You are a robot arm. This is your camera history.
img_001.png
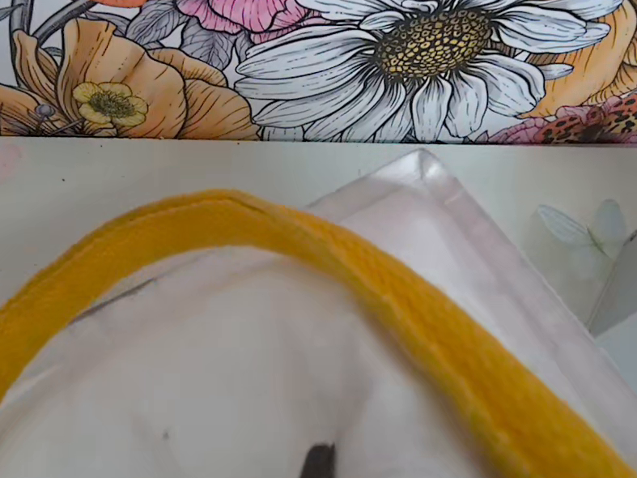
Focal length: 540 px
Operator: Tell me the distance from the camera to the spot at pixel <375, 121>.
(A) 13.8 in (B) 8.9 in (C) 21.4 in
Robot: C
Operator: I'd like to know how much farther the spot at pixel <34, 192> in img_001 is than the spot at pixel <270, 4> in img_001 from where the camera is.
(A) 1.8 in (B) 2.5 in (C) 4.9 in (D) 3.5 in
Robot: B
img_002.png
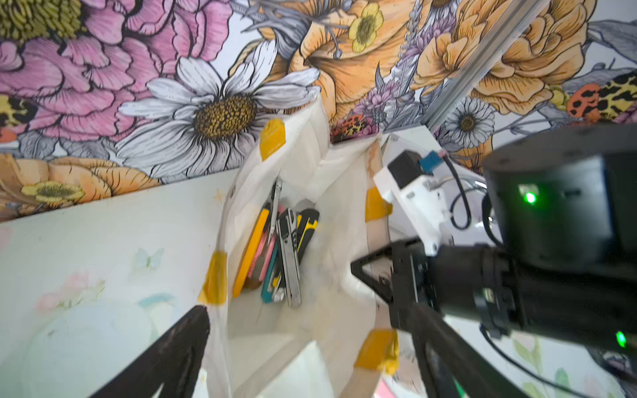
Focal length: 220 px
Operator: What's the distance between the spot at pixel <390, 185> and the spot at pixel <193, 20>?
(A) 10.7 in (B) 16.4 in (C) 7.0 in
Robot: A
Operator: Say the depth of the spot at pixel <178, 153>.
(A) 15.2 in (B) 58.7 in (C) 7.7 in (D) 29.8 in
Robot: A
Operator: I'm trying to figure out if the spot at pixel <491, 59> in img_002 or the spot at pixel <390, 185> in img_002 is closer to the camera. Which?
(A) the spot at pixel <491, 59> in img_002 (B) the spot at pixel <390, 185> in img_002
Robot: B
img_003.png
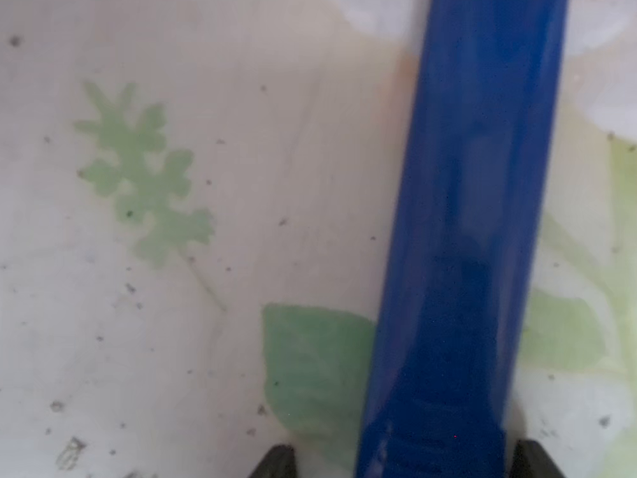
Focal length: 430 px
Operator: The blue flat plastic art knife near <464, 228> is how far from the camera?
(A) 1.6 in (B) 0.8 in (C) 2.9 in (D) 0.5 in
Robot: C
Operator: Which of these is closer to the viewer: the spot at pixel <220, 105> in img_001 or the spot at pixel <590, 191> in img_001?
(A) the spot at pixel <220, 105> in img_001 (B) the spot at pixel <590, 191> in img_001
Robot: A
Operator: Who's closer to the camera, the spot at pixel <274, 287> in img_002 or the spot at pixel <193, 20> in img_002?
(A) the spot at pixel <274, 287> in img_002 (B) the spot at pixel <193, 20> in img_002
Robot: B
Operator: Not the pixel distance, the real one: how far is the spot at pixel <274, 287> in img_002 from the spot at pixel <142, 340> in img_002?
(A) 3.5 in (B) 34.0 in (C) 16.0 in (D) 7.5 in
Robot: D
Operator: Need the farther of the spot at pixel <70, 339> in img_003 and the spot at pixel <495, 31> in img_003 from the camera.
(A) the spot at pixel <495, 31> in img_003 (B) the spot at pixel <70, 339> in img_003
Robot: B
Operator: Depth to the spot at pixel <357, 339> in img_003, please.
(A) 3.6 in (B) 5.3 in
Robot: A
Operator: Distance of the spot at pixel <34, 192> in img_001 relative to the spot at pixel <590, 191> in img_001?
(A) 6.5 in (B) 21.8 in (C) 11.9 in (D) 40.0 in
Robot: B
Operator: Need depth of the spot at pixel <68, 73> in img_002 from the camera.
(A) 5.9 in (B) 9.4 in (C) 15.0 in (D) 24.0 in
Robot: B
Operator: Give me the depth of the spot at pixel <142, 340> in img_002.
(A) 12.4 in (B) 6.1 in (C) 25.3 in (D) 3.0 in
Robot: A
